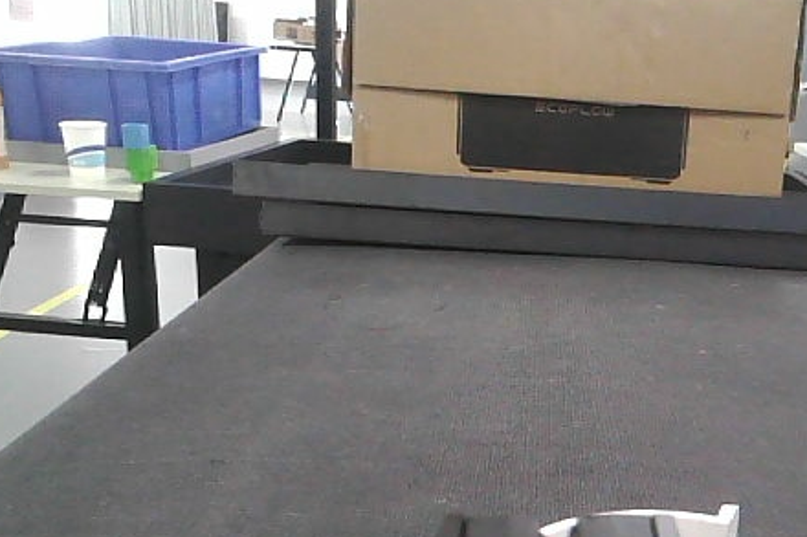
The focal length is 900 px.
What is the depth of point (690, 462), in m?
0.527
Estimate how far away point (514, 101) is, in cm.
95.2
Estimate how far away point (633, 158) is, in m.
0.968
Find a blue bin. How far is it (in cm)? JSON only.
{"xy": [187, 87], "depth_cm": 157.1}
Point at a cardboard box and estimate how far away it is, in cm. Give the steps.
Location: (494, 72)
Edges: (354, 62), (791, 92)
Apparent span = sqrt((791 - 354)^2 + (92 - 62)^2) = 438 px
Physical span: about 46.0 cm
Distance from the camera = focal length * physical span / apparent span = 900 * 46.0 / 438 = 94.5 cm
